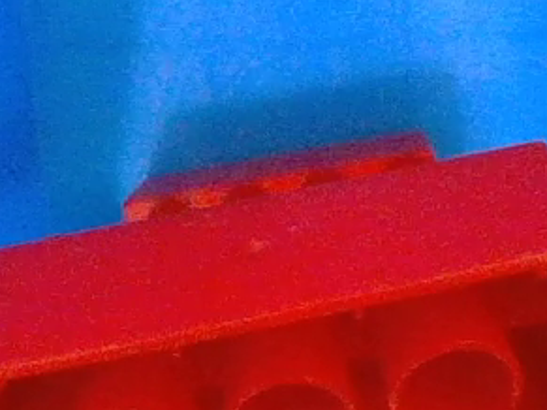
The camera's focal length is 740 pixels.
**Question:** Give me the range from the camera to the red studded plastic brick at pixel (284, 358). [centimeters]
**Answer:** 6.8 cm

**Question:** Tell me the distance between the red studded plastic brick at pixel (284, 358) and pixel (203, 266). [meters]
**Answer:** 0.011 m

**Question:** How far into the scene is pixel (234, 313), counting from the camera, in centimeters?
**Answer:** 6.5 cm

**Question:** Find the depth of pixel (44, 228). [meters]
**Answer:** 0.176 m

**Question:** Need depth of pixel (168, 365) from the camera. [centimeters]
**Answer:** 7.1 cm

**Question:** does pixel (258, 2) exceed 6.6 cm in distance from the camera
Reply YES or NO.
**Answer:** YES

